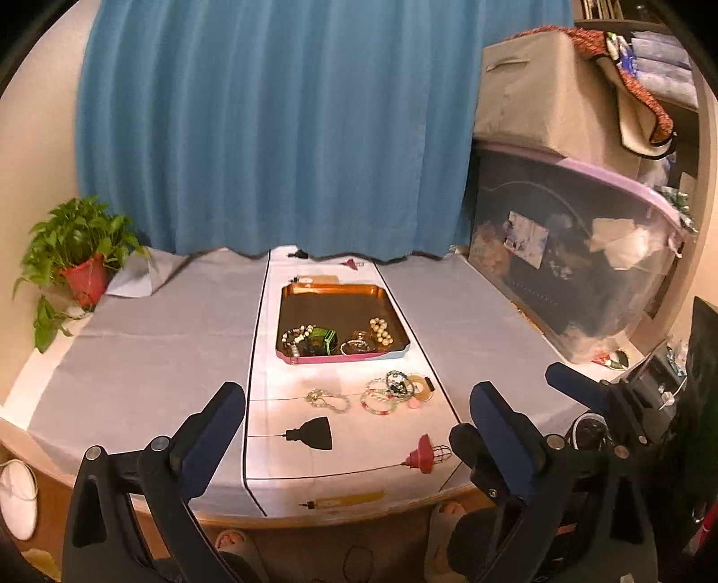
How far does the camera sit from point <427, 369> in centimeters?
Answer:
48.2 centimeters
In terms of distance from the camera, does the green watch seen at <321, 342> exceed the copper tray seen at <332, 288>?
Answer:
no
Please estimate how far point <427, 369> lies from point <264, 245>. (in centimeters)
Answer:
58.8 centimeters
From where this photo was taken, how far away is point <404, 447> in centimeters?
Answer:
34.6 centimeters
Depth to the blue curtain seen at <278, 126>, please. (in centimeters)
Answer:
62.0 centimeters
